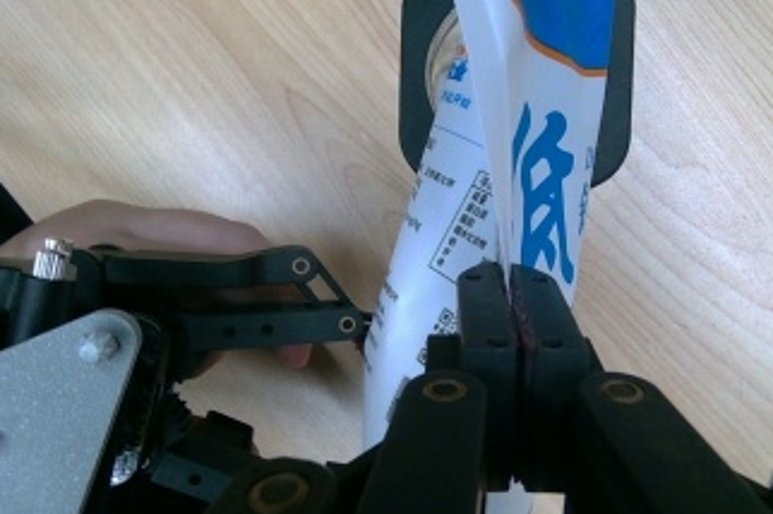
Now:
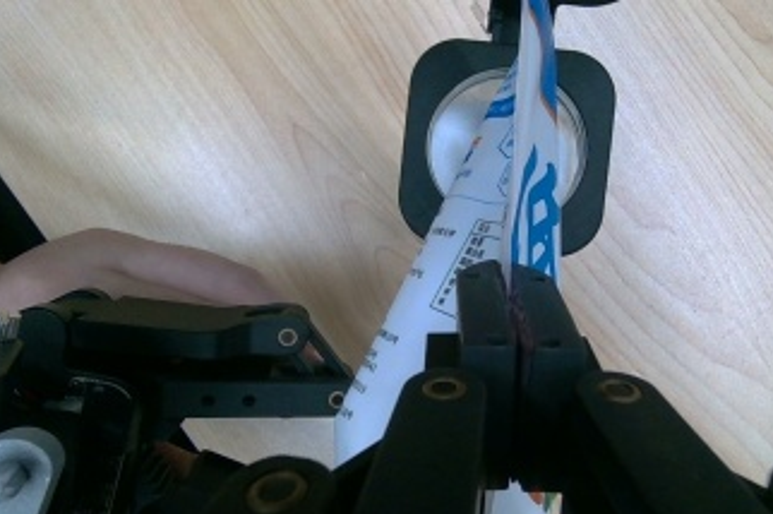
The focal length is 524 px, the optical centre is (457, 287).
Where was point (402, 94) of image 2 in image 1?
[395, 41]
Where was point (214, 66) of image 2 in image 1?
[199, 34]
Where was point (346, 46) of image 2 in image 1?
[335, 0]
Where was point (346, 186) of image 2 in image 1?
[347, 149]
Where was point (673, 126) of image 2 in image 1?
[697, 51]
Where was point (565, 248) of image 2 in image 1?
[592, 179]
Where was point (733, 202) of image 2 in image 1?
[771, 130]
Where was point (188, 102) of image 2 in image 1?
[175, 75]
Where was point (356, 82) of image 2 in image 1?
[349, 37]
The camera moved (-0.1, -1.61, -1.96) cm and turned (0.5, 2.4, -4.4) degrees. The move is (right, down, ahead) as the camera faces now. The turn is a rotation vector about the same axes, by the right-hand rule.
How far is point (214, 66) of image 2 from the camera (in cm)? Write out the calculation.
Match in image 1: (199, 34)
Lens distortion: small
With the camera's turn undone = (199, 34) rotated by (-0.5, -2.4, 4.4) degrees = (193, 14)
Disparity in y = 14 - 66 = -52 px
Pixels from centre = 14 - 287 = -273 px
Depth = (focal length * move down - pixels from centre * move ahead) / disparity = (524 * (-1.61) - (-273) * (-1.96)) / (-52) = (-843.64 - 535.08) / (-52) = -1378.72 / (-52) = 26.5 cm
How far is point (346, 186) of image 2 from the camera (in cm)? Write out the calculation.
Match in image 1: (347, 149)
Lens distortion: small
With the camera's turn undone = (347, 149) rotated by (-0.5, -2.4, 4.4) degrees = (335, 144)
Disparity in y = 144 - 186 = -42 px
Pixels from centre = 144 - 287 = -143 px
Depth = (focal length * move down - pixels from centre * move ahead) / disparity = (524 * (-1.61) - (-143) * (-1.96)) / (-42) = (-843.64 - 280.28) / (-42) = -1123.92 / (-42) = 26.8 cm
